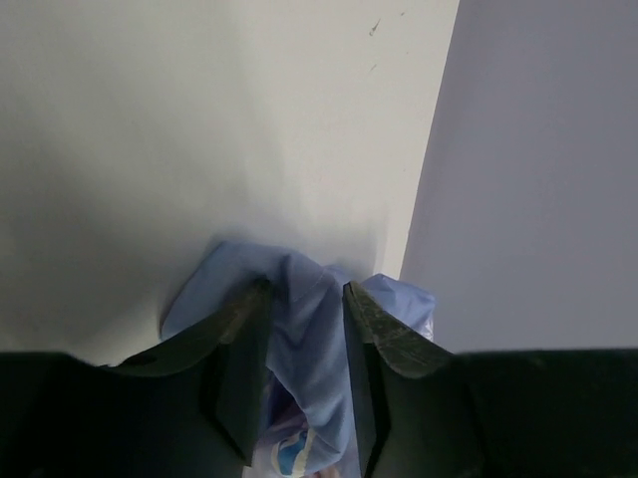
From the look of it, the blue cloth @ (304, 349) is 16 cm from the camera.
The estimated depth of point (446, 191) from the camera is 41 cm.
Point (595, 22) is at a depth of 27 cm.
The real-world distance between the blue cloth @ (304, 349) and point (595, 22) is approximately 31 cm.
Measured from the camera, point (40, 341) is 10 cm away.
From the camera's viewpoint, the farther of point (223, 154) and point (104, 147) is point (223, 154).
In camera coordinates, point (605, 174) has a depth of 32 cm.
The distance from the camera to point (116, 228) is 10 cm.
